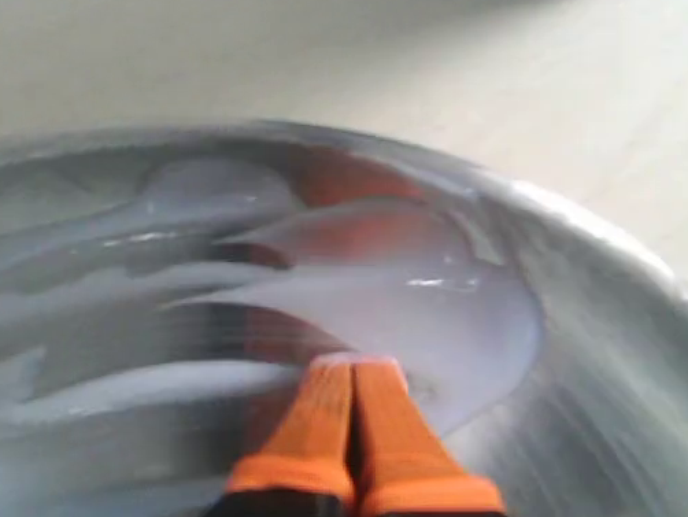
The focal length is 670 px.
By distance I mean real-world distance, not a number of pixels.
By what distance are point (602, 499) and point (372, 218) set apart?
2.90 inches

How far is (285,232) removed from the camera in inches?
4.51

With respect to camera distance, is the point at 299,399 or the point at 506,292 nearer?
the point at 299,399

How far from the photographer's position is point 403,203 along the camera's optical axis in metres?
0.113

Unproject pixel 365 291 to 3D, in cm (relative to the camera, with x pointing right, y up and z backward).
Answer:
(0.4, -0.6, -11.9)

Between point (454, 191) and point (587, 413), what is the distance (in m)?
0.053

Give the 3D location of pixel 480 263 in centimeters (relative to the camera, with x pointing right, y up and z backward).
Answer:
(2.4, -0.1, -11.9)

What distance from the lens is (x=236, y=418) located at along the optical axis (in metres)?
0.123

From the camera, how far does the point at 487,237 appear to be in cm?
11.6

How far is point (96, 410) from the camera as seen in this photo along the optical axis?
4.76 inches

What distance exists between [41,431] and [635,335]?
10.7cm

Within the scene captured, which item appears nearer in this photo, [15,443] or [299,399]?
[299,399]

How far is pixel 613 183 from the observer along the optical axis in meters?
0.123

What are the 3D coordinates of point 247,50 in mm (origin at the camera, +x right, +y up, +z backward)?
(-16, 35, -112)

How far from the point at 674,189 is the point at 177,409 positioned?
99mm

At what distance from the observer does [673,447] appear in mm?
131

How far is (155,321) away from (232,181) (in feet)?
0.095

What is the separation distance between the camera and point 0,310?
114mm

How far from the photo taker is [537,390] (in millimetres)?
128

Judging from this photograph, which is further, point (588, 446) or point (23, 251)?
point (588, 446)

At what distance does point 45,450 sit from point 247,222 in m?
0.054
